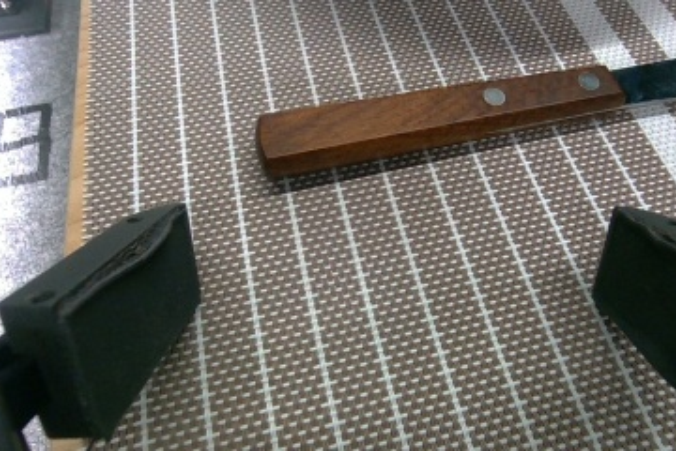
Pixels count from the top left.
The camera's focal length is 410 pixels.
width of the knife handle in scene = 15 mm
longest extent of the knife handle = 99 mm
